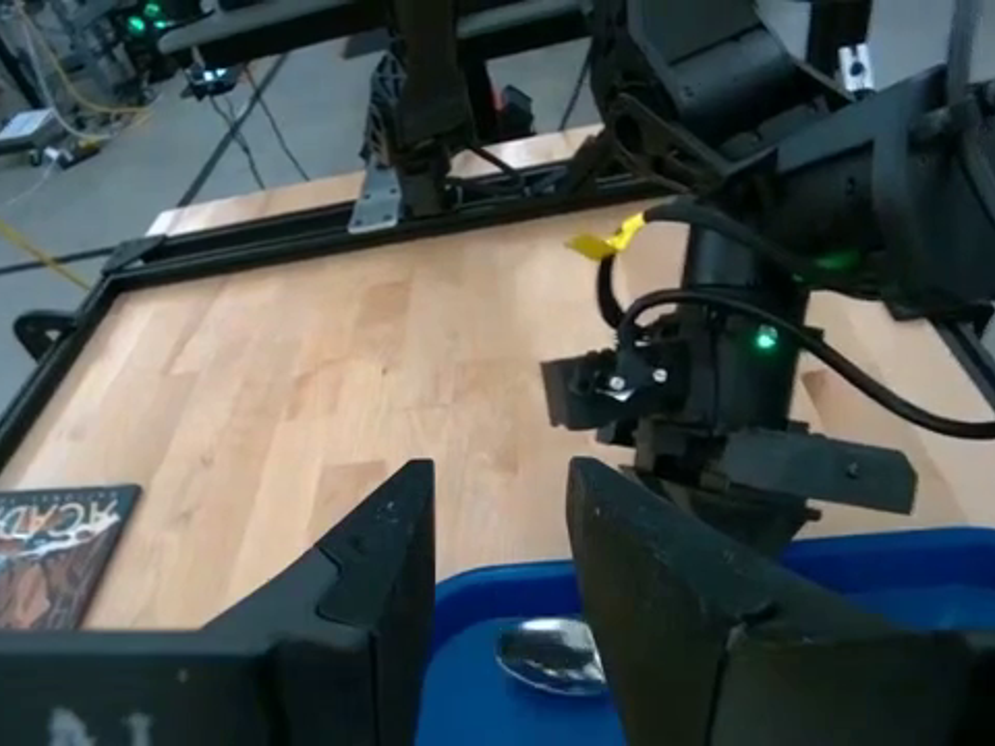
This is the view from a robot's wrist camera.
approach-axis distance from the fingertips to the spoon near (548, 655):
17.6 cm
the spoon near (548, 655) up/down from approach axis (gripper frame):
19.3 cm down
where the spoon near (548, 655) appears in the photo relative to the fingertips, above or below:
below
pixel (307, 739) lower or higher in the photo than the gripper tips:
lower
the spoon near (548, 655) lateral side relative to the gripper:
right
